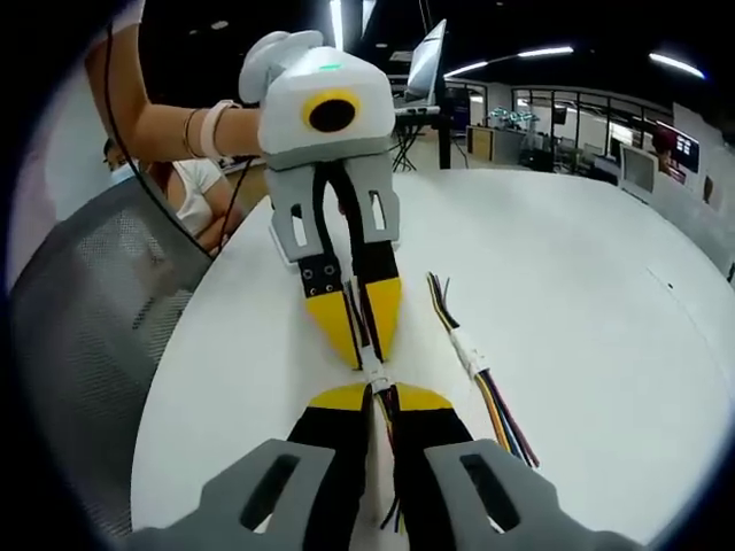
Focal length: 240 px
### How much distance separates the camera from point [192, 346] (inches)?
6 inches.

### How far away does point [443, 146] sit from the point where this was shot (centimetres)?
63 centimetres.

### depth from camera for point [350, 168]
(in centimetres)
14 centimetres.

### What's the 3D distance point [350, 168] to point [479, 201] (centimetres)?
28 centimetres.

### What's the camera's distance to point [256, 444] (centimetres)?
10 centimetres.

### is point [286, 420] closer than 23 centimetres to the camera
Yes.

